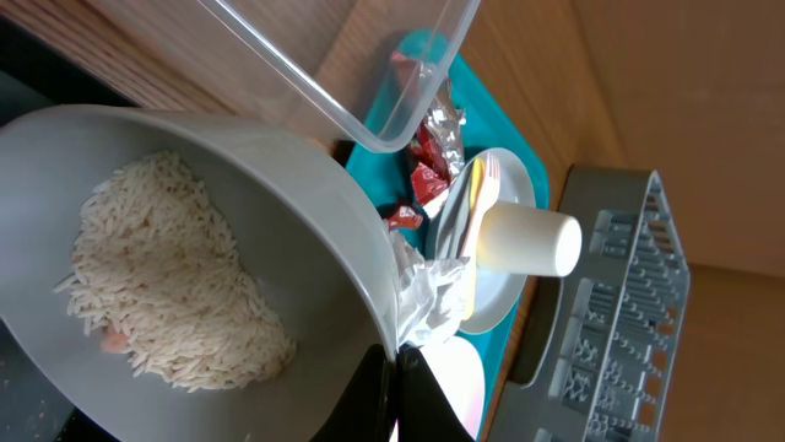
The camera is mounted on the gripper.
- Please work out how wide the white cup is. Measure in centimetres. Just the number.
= 6.2
